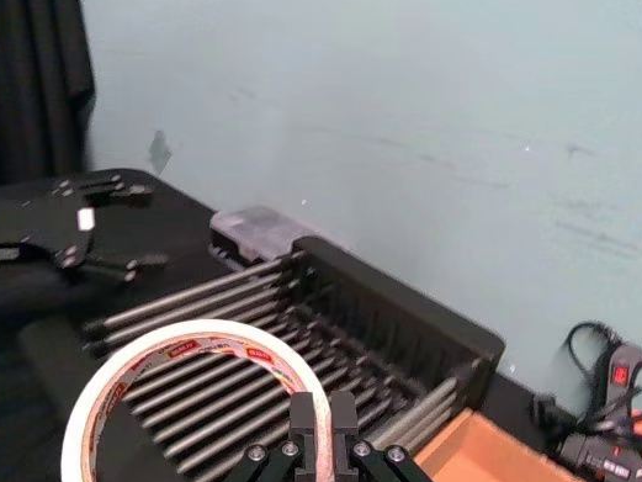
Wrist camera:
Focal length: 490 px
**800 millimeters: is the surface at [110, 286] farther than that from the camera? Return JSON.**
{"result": false}

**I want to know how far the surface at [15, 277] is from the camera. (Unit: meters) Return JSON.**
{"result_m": 0.510}

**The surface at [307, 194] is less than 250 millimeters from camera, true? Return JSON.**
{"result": false}

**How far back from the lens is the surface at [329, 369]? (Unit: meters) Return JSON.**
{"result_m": 0.430}

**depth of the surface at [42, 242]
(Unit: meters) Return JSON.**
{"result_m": 0.335}

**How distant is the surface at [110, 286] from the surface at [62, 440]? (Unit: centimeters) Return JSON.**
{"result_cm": 21.0}

